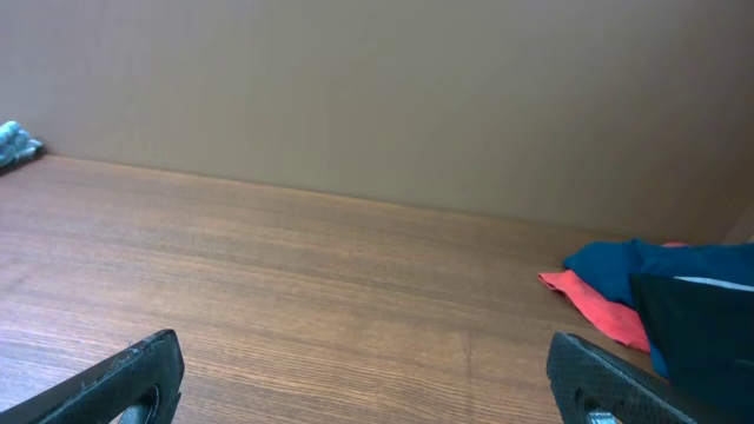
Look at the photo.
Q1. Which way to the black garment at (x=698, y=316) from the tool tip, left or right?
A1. Easy: right.

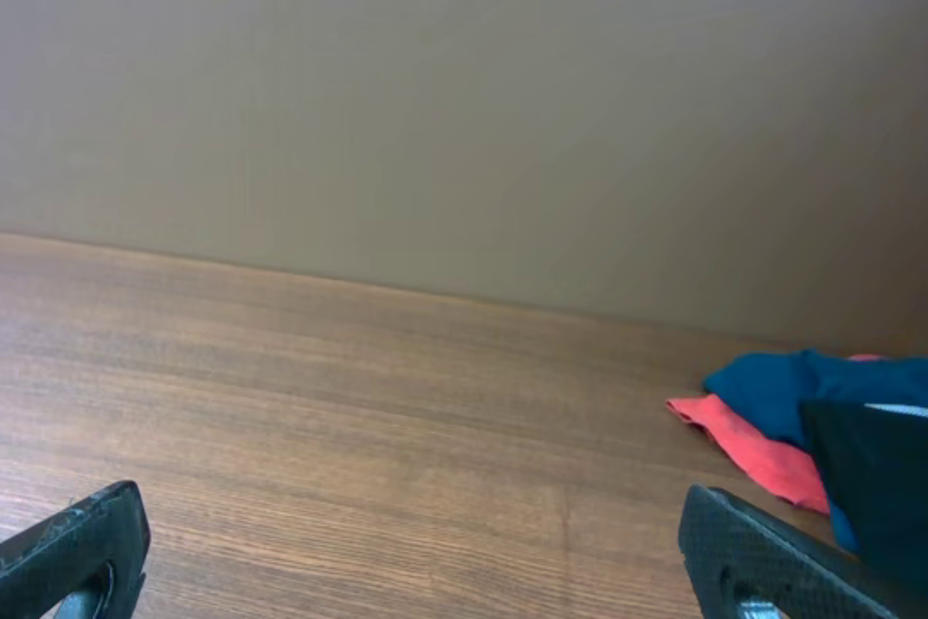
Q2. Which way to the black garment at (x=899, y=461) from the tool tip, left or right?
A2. Easy: right.

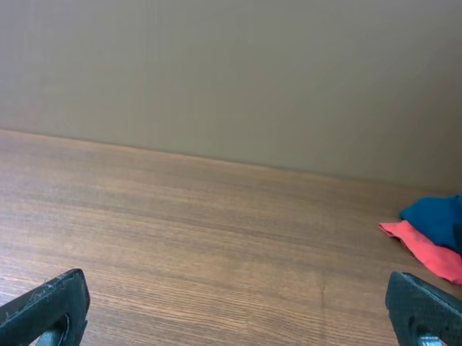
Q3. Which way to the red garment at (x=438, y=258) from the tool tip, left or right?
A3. Easy: right.

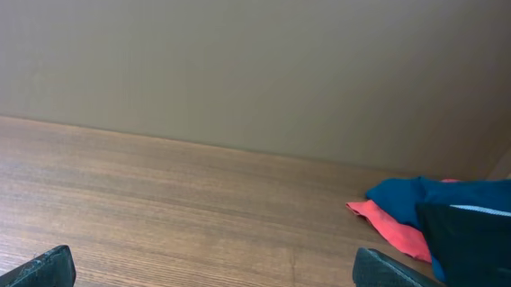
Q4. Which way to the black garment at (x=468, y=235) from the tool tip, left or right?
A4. Easy: right.

